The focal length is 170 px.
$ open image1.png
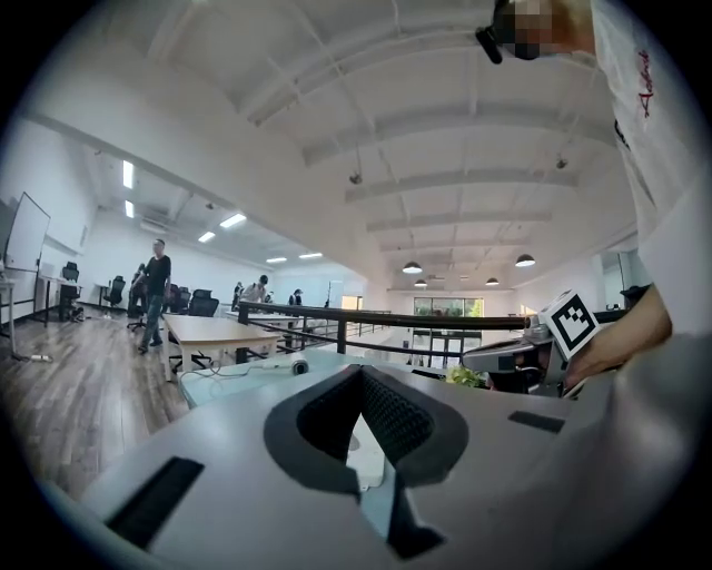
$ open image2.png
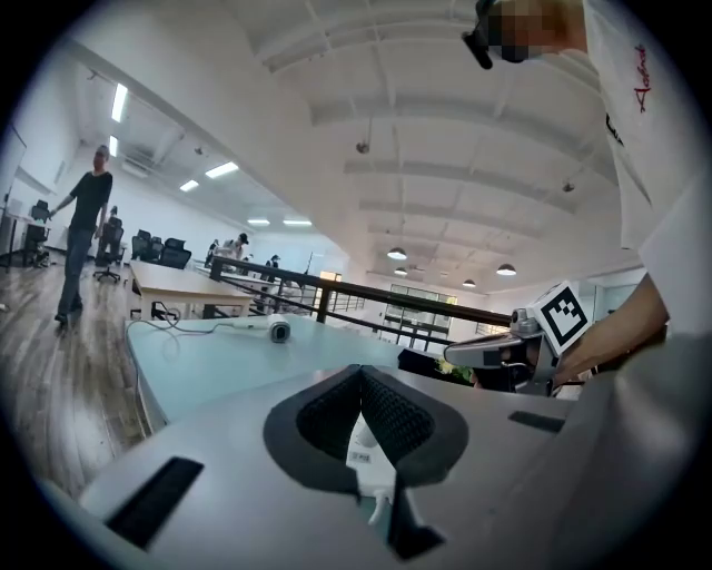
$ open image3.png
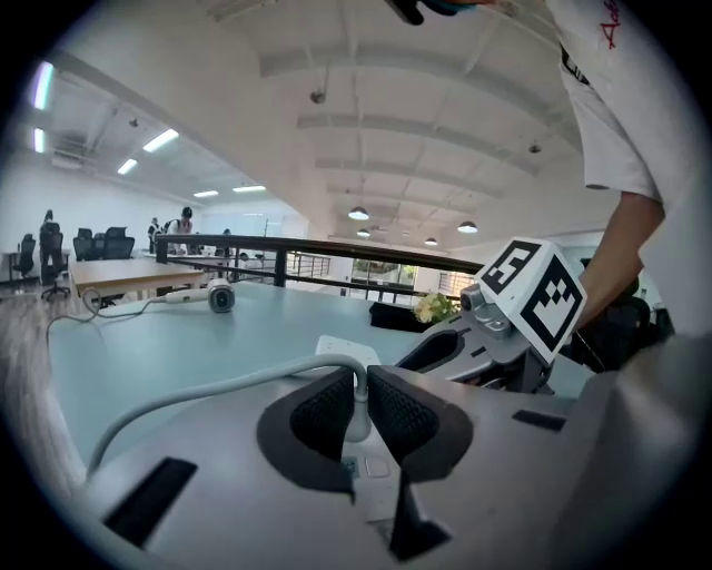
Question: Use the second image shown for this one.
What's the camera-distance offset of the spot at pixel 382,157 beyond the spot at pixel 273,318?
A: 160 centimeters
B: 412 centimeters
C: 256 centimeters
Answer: C

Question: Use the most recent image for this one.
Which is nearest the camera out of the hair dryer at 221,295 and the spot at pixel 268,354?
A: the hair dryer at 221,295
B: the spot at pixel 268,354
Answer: B

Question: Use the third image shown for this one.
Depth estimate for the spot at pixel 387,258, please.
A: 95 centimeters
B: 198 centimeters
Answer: A

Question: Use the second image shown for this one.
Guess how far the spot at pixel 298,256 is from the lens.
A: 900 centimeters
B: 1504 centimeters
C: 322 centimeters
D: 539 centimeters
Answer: D

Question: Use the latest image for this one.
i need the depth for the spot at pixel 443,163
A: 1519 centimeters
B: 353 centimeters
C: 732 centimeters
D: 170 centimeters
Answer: B

